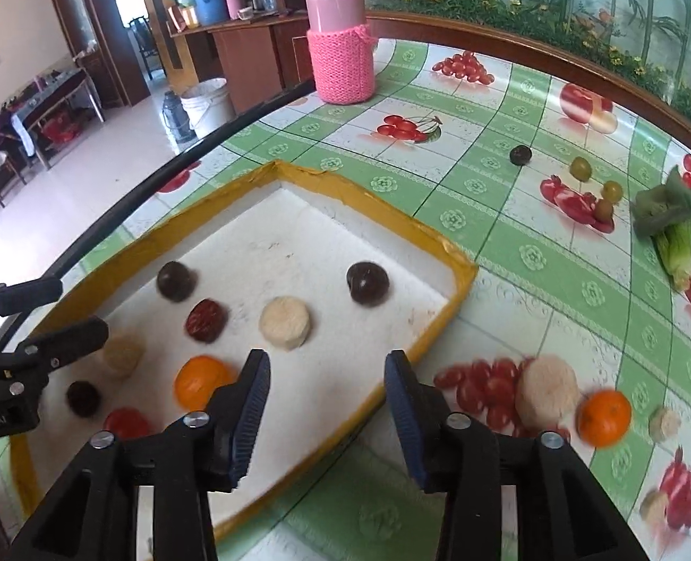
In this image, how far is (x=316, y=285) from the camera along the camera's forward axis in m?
0.21

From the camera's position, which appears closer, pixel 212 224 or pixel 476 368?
pixel 476 368

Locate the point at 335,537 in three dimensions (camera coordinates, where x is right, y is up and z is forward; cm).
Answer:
(-0.2, -12.9, 12.6)

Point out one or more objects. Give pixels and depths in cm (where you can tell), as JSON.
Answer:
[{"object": "leafy vegetable", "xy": [671, 221]}, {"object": "pink knit-covered jar", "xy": [340, 47], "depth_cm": 30.1}, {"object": "pale round slice", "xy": [285, 322], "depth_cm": 18.2}]

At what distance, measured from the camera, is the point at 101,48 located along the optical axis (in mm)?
1974

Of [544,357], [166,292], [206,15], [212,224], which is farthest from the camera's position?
[206,15]

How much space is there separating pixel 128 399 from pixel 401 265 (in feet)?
0.67

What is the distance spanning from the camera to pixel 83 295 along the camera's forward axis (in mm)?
183

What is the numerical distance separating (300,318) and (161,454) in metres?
0.13

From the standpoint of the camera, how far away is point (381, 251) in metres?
0.22

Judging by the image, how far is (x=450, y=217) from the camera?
0.24 metres

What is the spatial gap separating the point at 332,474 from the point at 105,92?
4.24 metres

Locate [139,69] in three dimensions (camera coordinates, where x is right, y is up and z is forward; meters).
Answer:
(-2.219, 2.329, 2.499)

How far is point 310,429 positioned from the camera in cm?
16.0

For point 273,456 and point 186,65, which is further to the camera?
point 186,65

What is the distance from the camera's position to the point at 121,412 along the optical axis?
14.1 centimetres

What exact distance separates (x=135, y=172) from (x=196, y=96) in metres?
0.67

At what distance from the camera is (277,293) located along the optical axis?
0.21 metres
